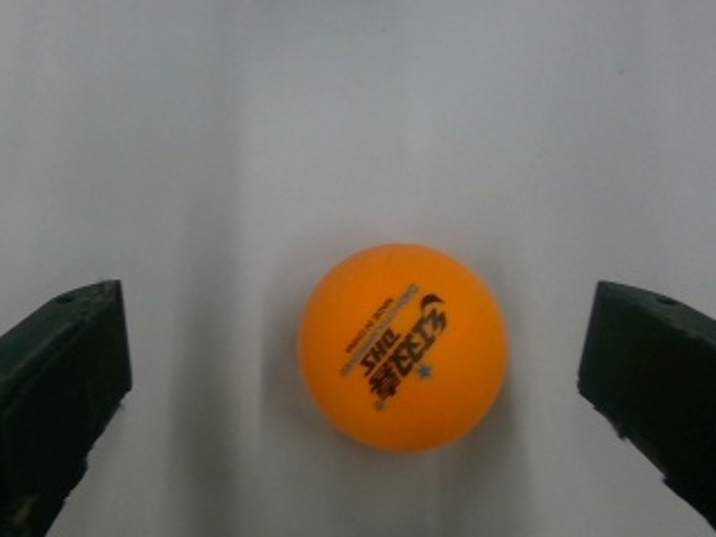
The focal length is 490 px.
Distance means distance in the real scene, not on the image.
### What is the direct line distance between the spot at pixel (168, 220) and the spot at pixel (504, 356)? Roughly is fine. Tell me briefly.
roughly 9 centimeters

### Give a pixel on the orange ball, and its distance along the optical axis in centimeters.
(401, 345), 8 centimeters

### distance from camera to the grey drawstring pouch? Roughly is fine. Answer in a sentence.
I don't see any grey drawstring pouch in this image.

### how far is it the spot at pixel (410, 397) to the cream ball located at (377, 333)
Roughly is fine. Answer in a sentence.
I don't see the cream ball anywhere in the frame.

